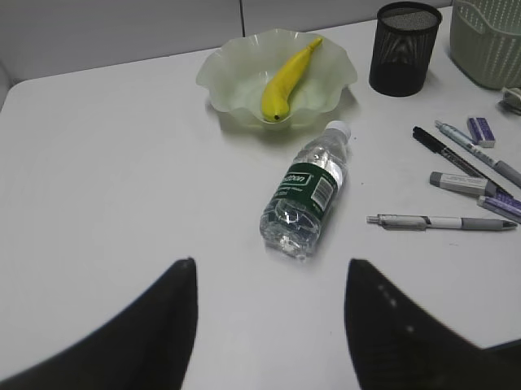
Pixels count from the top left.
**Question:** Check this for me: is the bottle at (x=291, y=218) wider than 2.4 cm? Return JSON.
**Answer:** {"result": true}

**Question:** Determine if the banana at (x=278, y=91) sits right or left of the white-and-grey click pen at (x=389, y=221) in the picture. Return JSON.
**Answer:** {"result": "left"}

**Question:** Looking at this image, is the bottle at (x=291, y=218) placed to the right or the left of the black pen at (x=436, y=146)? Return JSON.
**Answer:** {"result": "left"}

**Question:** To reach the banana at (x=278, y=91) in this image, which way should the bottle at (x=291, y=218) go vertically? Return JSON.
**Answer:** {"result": "up"}

